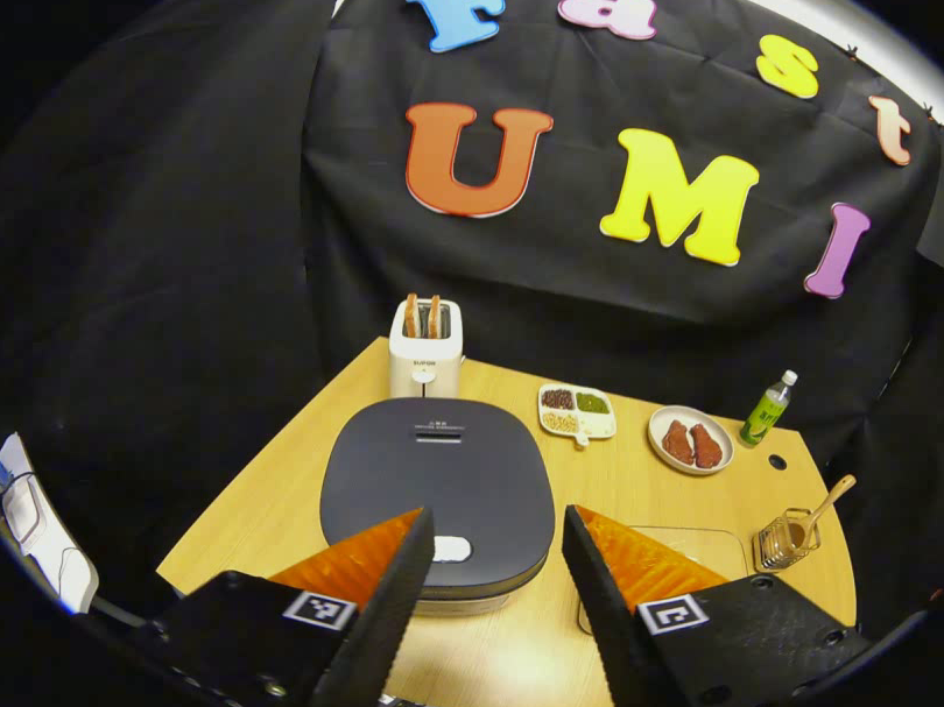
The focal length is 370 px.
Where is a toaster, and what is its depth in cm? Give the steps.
Position in the image: (427, 356)
Endpoints: (389, 347), (462, 347)
Apparent size = 462 - 389 = 73 px
Actual size: about 11.0 cm
Distance from the camera = focal length * actual size / apparent size = 370 * 11.0 / 73 = 55.8 cm
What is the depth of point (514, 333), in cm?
85.7
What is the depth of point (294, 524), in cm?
37.5
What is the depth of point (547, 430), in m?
0.637
